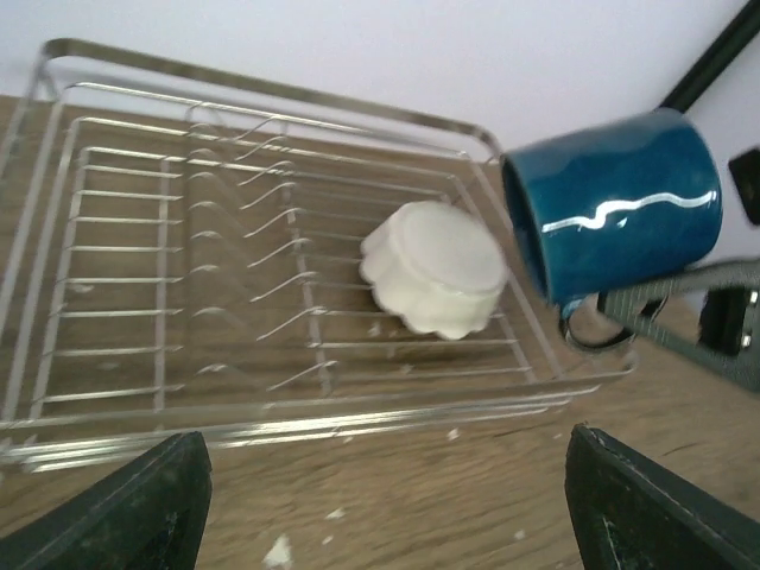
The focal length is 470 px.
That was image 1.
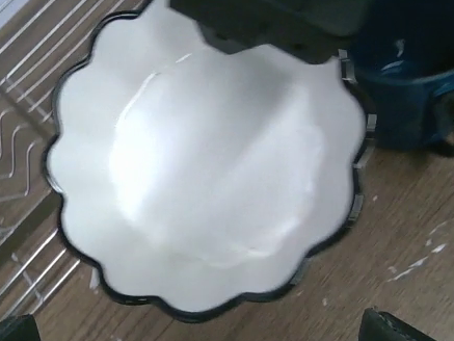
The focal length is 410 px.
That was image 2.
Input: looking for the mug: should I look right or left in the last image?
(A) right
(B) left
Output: A
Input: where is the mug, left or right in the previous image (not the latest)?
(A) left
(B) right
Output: B
